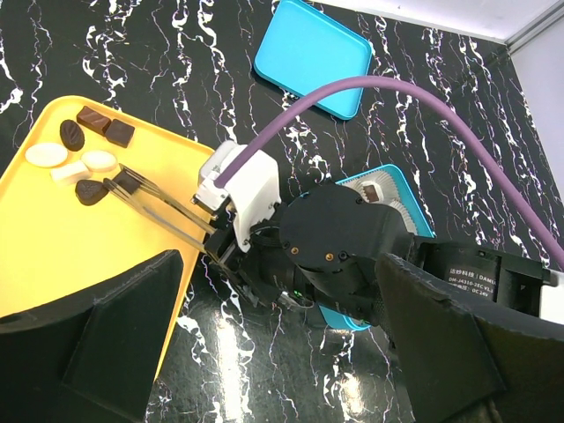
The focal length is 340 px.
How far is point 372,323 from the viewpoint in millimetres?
248

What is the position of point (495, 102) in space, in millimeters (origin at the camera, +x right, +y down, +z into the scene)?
(461, -243, 737)

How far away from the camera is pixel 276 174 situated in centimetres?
27.0

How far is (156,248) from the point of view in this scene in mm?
406

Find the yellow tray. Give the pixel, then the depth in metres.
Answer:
(53,256), 0.366 metres

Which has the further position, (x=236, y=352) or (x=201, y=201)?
(x=236, y=352)

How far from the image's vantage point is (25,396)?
62 mm

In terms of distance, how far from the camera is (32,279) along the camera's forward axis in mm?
353

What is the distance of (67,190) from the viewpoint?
387mm

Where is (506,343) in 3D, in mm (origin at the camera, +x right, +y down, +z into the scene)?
(43, 25, 65)

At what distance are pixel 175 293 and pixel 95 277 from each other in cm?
28.5

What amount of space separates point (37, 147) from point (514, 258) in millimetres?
460

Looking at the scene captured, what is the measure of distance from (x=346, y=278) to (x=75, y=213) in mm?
331

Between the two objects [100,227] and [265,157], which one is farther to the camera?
[100,227]

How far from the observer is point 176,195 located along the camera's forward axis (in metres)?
0.431

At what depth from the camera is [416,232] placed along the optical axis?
1.688 feet

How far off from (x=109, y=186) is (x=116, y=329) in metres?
0.352

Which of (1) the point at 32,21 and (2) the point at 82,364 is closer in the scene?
(2) the point at 82,364

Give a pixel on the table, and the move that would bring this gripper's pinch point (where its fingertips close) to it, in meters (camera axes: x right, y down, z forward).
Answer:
[441,88], offset (0.318, -0.272, 0.533)

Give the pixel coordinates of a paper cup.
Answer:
[403,214]
